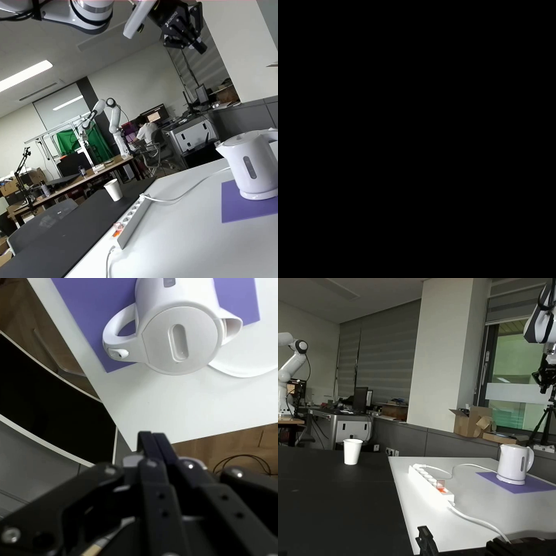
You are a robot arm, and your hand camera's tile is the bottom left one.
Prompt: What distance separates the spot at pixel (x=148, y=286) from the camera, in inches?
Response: In this image, the depth of the spot at pixel (x=148, y=286) is roughly 18.0 inches.

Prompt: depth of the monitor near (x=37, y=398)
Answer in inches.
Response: The monitor near (x=37, y=398) lies at roughly 49.5 inches from the camera.

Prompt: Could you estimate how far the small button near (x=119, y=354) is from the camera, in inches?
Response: The distance between the camera and the small button near (x=119, y=354) comes out to 17.5 inches.

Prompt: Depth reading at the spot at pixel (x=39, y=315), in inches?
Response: Relative to the camera, the spot at pixel (x=39, y=315) sits at a depth of 52.9 inches.

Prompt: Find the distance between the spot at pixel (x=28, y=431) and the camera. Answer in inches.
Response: Relative to the camera, the spot at pixel (x=28, y=431) sits at a depth of 44.8 inches.

